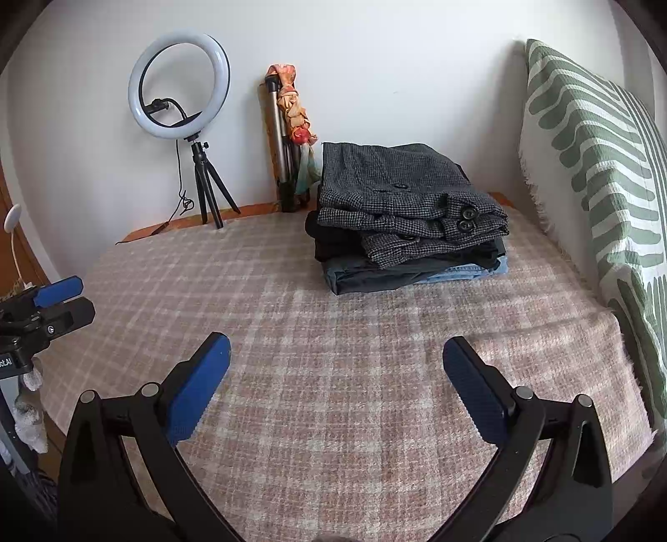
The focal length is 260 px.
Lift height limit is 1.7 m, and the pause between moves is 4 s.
What depth does the camera see the woven blanket seen at (334, 375) at (mm)? Tell me briefly. -> Approximately 236 mm.
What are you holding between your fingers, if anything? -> You aren't holding anything between your fingers.
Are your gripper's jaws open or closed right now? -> Your gripper is open, with its two jaws spread wide apart.
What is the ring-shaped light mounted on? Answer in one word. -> Tripod
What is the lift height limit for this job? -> 1.7 m
